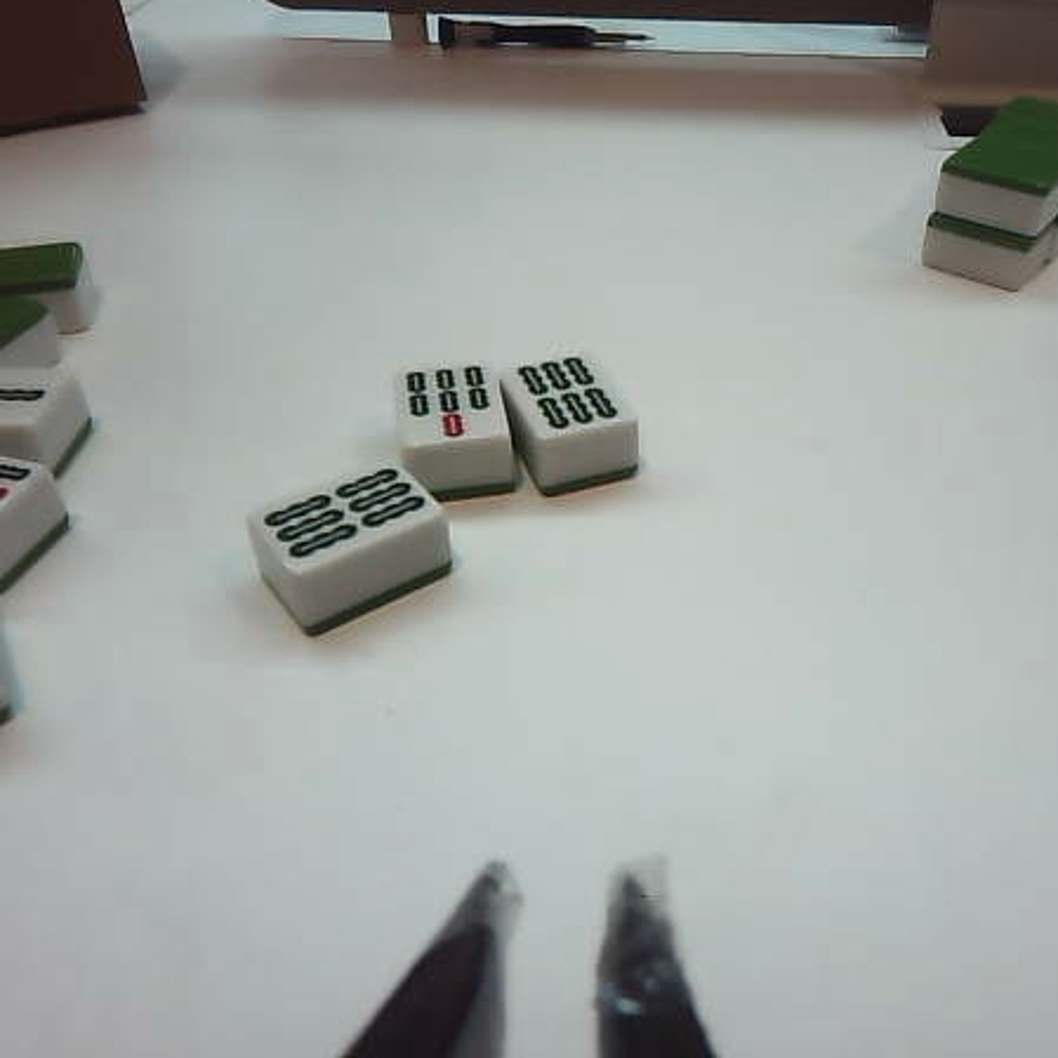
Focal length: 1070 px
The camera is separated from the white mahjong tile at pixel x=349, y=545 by 27.8 centimeters.
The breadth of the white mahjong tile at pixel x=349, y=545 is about 4.8 centimeters.
